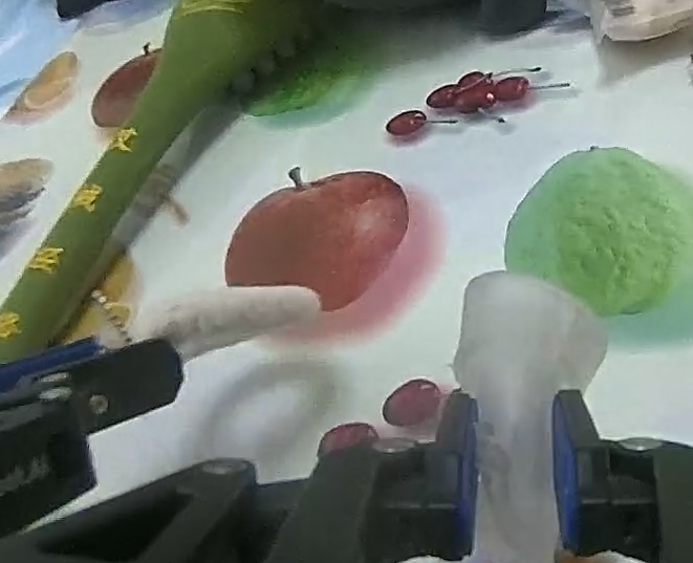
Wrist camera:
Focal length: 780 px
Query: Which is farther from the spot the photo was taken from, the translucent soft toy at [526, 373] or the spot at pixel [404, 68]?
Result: The spot at pixel [404, 68].
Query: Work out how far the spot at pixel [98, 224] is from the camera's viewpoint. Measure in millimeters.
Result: 353 millimeters.
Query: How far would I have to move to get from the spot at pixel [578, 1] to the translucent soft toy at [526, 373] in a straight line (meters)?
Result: 0.290 meters.
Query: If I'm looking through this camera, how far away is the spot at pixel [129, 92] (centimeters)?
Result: 48.7 centimeters.
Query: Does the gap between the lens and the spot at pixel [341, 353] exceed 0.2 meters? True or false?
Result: True.
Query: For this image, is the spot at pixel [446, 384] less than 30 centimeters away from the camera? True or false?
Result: True.
